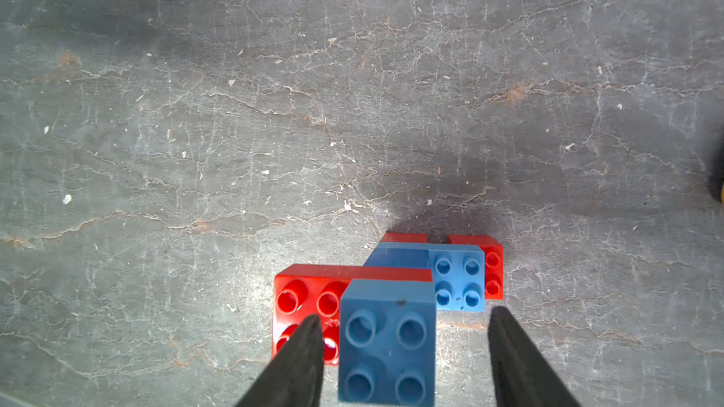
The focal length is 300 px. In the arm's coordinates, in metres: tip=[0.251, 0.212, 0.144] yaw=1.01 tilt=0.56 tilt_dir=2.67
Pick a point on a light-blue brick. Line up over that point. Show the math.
Light-blue brick: at (387, 357)
Where the gripper would land: (404, 340)
Error right in the picture ≈ -0.005 m
Error up in the picture ≈ -0.005 m
Picture right, in the arm's axes = (cos(yaw), sin(yaw)) = (cos(1.01), sin(1.01)) = (0.532, 0.847)
Picture up, in the arm's axes = (-sin(yaw), cos(yaw)) = (-0.847, 0.532)
Move = error right × picture right + error up × picture up = -0.005 × (0.532, 0.847) + (-0.005) × (-0.847, 0.532) = (0.002, -0.007) m
Goal = tip + move = (0.251, 0.212) + (0.002, -0.007) = (0.253, 0.205) m
Length of the move = √(0.002² + (-0.007)²) = 0.007 m
Lined up already (within 0.02 m)? 0.007 < 0.02, so yes
